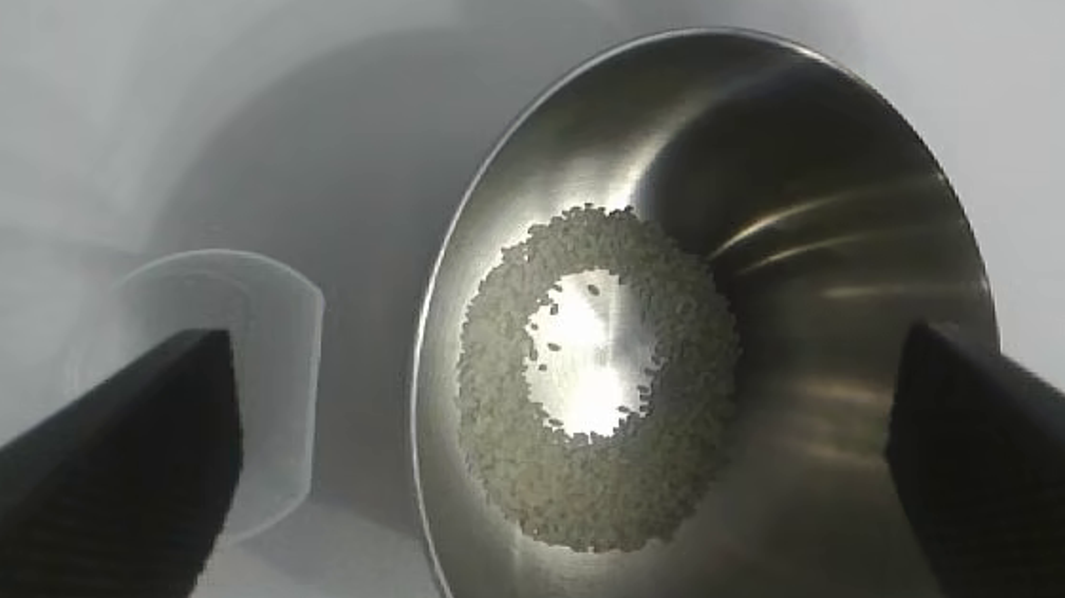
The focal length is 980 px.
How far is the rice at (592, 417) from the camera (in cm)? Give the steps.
Actual span: about 12.7 cm
Opposite edges: (580, 550), (612, 211)
Apparent span = sqrt((612 - 580)^2 + (550 - 211)^2) = 341 px
Depth = focal length * actual span / apparent span = 980 * 12.7 / 341 = 36.5 cm
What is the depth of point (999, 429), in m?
0.099
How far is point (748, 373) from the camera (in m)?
0.404
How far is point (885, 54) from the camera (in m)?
0.483
